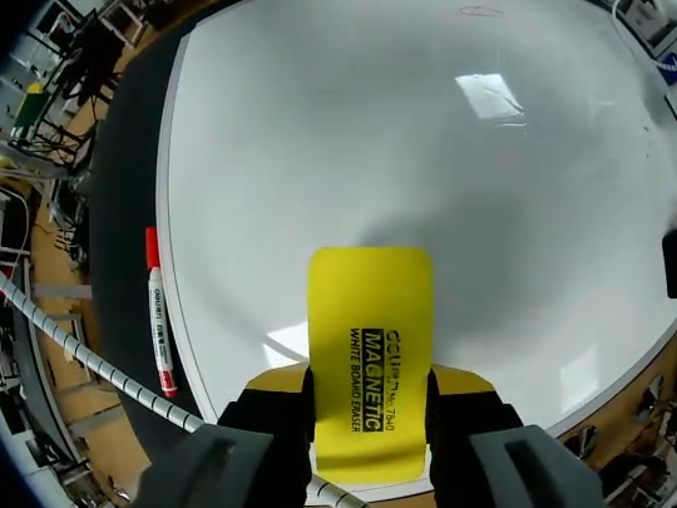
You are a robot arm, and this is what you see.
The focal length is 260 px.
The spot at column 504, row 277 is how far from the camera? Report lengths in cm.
About 14.9 cm.
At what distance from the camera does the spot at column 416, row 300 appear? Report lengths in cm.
Looks like 10.0 cm.
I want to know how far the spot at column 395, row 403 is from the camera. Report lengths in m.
Close to 0.093 m.
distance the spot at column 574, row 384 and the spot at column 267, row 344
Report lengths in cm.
Just about 24.4 cm.
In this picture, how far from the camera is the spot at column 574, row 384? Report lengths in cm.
It's 12.8 cm away.
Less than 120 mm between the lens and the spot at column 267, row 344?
No
